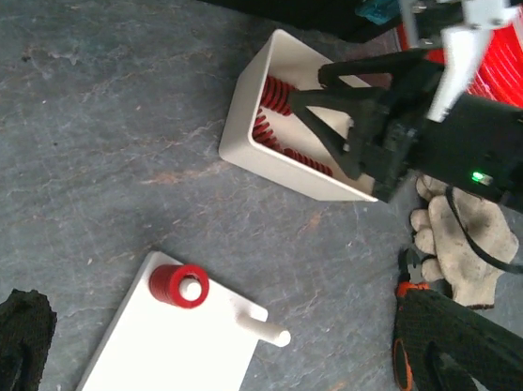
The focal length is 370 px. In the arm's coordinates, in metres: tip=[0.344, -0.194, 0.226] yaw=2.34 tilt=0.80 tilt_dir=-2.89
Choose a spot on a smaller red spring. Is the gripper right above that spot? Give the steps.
Smaller red spring: pixel (275, 93)
Going straight down, the gripper lands at: (106, 296)
Gap right in the image ≈ 0.140 m
Gap up in the image ≈ 0.189 m
Image right, in the arm's axes = (cos(yaw), sin(yaw)) = (cos(2.34), sin(2.34)) = (-0.696, 0.718)
Image up, in the arm's axes = (-sin(yaw), cos(yaw)) = (-0.718, -0.696)
Move = gap right × image right + gap up × image up = 0.140 × (-0.696, 0.718) + 0.189 × (-0.718, -0.696) = (-0.233, -0.031) m
Target = tip + move = (0.344, -0.194) + (-0.233, -0.031) = (0.111, -0.225) m
Length of the move = √((-0.233)² + (-0.031)²) = 0.235 m
Lined up (within 0.02 m)? 0.235 ≥ 0.02, so no
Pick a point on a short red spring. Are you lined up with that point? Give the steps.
Short red spring: pixel (263, 133)
Going straight down, the gripper lands at: (106, 296)
Gap right in the image ≈ 0.128 m
Gap up in the image ≈ 0.147 m
Image right, in the arm's axes = (cos(yaw), sin(yaw)) = (cos(2.34), sin(2.34)) = (-0.696, 0.718)
Image up, in the arm's axes = (-sin(yaw), cos(yaw)) = (-0.718, -0.696)
Move = gap right × image right + gap up × image up = 0.128 × (-0.696, 0.718) + 0.147 × (-0.718, -0.696) = (-0.195, -0.010) m
Target = tip + move = (0.344, -0.194) + (-0.195, -0.010) = (0.149, -0.204) m
Length of the move = √((-0.195)² + (-0.010)²) = 0.195 m
Lined up (within 0.02 m)? 0.195 ≥ 0.02, so no
